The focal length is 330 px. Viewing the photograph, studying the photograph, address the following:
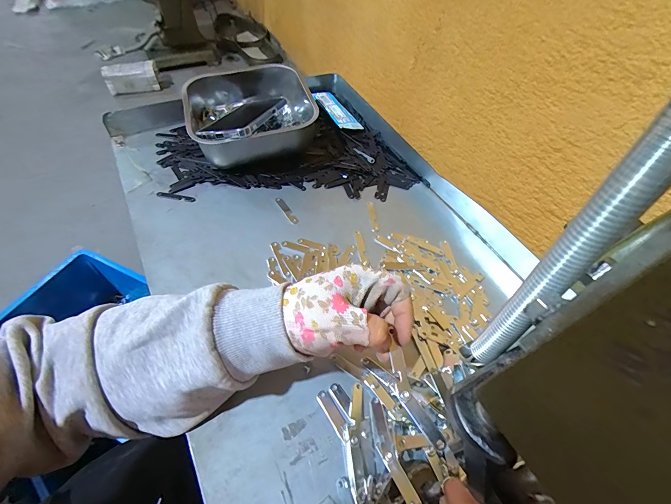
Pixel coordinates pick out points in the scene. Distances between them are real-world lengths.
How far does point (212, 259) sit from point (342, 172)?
0.226 metres

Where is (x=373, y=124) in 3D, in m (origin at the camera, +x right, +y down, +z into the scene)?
(0.065, -0.218, 0.565)

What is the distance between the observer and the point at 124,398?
24.8 cm

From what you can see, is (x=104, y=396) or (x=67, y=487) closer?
(x=104, y=396)

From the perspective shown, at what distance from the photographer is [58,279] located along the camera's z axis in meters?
0.859

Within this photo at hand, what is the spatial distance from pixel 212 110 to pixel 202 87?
34 millimetres

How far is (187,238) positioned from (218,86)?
27.6cm

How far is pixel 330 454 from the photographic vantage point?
0.279 m

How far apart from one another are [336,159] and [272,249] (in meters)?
0.189

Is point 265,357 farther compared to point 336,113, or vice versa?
point 336,113

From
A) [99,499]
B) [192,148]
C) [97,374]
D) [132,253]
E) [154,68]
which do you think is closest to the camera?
[97,374]

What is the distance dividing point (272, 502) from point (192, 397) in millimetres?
103

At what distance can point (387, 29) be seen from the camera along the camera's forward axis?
151.6 centimetres

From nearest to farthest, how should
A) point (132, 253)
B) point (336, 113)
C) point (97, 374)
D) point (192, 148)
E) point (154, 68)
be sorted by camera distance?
point (97, 374) < point (192, 148) < point (336, 113) < point (132, 253) < point (154, 68)

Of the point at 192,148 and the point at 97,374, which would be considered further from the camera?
the point at 192,148

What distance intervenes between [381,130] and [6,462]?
56.4 cm

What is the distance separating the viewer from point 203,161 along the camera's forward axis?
1.606 ft

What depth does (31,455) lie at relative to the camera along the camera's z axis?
241 millimetres

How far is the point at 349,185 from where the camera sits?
0.480m

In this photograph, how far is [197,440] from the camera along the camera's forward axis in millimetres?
277

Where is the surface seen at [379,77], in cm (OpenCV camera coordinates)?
(22.2, -88.4, 167.7)

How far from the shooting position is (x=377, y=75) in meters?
1.676

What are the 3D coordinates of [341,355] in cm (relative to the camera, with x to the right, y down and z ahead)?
(0.6, 10.3, 33.0)
